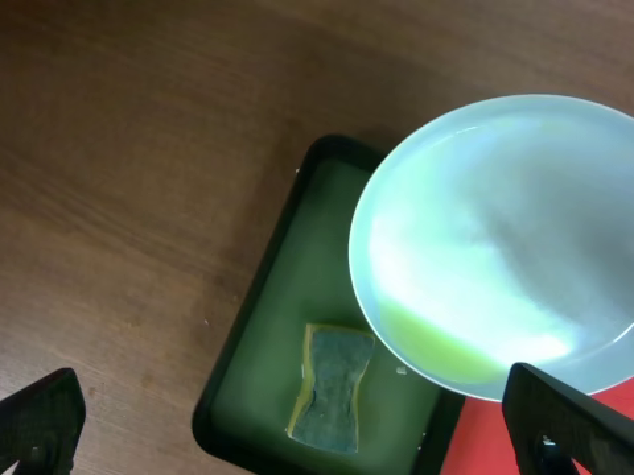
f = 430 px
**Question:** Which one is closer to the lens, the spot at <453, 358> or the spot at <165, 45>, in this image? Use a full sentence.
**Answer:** Of the spot at <453, 358> and the spot at <165, 45>, the shallower in depth is the spot at <453, 358>.

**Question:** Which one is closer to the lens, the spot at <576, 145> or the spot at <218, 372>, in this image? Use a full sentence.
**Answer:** Of the spot at <576, 145> and the spot at <218, 372>, the shallower in depth is the spot at <576, 145>.

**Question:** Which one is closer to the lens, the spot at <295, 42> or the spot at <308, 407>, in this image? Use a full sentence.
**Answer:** Of the spot at <295, 42> and the spot at <308, 407>, the shallower in depth is the spot at <308, 407>.

